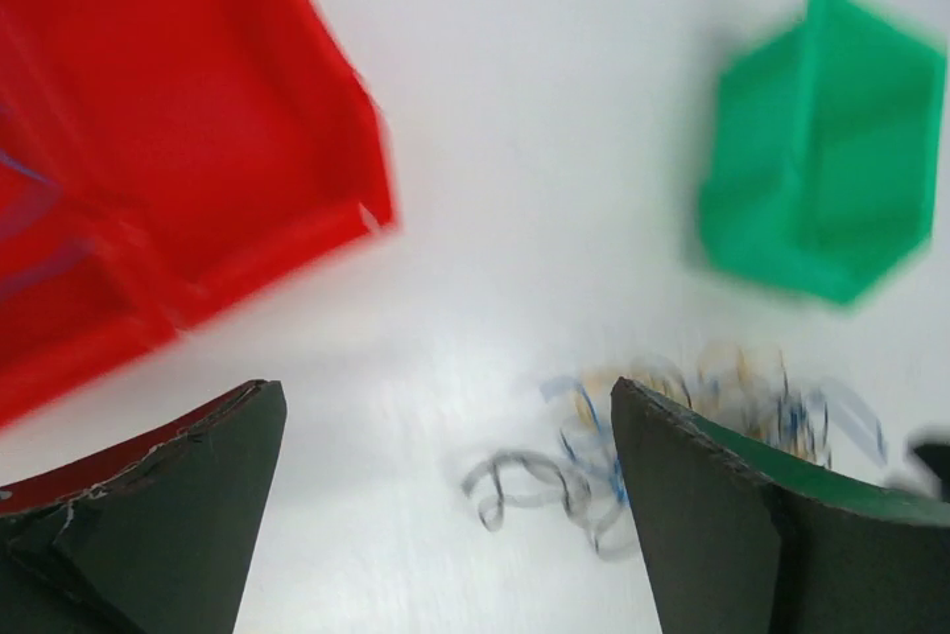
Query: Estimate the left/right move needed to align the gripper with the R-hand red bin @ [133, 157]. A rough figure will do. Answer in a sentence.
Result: The left/right gap between the gripper fingers and the R-hand red bin @ [133, 157] measures 163 mm left.
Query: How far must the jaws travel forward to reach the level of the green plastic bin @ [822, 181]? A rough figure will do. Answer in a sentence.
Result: The axial distance from the jaws to the green plastic bin @ [822, 181] is 286 mm.
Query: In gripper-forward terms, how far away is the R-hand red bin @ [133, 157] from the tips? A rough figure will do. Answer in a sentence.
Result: Projected onto the approach axis, the distance from the fingertips to the R-hand red bin @ [133, 157] comes to 171 mm.
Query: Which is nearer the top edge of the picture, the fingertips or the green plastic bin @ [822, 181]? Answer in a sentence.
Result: The green plastic bin @ [822, 181] is closer to the top edge than the fingertips.
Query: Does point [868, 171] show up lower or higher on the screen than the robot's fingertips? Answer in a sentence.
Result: In the 2D image, point [868, 171] appears higher than the robot's fingertips.
